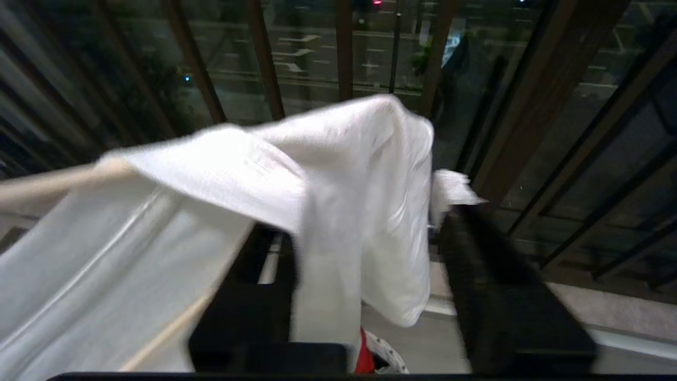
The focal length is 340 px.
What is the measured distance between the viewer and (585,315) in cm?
79.8
